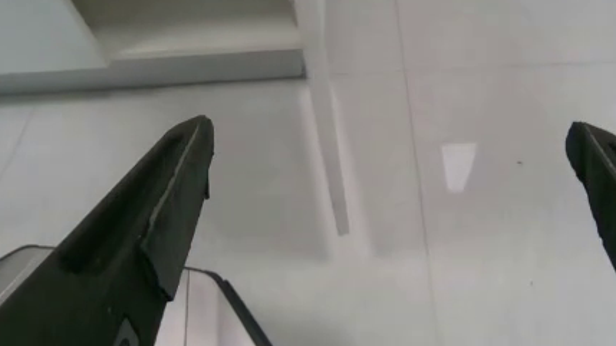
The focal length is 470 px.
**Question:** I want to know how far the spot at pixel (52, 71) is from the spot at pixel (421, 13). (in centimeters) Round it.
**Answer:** 77 centimeters

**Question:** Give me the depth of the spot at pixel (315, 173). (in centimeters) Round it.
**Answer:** 85 centimeters

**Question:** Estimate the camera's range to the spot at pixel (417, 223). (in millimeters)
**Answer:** 772 millimeters

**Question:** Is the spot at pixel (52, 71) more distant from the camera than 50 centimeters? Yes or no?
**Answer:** Yes

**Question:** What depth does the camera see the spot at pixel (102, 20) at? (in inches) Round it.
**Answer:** 38 inches

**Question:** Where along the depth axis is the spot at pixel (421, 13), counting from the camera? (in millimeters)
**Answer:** 1018 millimeters

